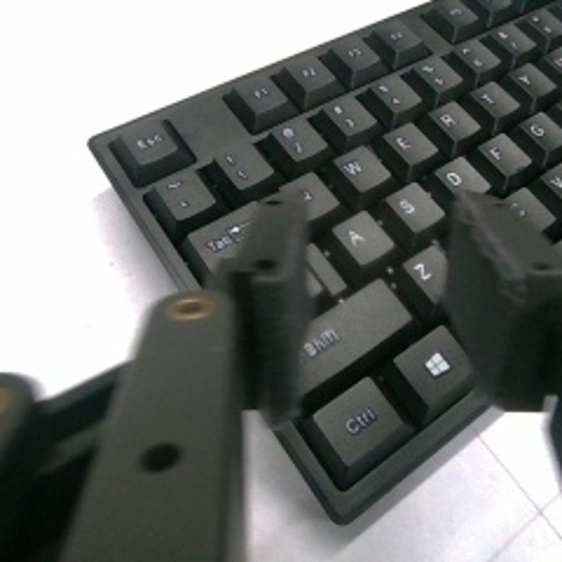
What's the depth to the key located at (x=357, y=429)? 4.6 inches
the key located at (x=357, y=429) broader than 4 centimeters no
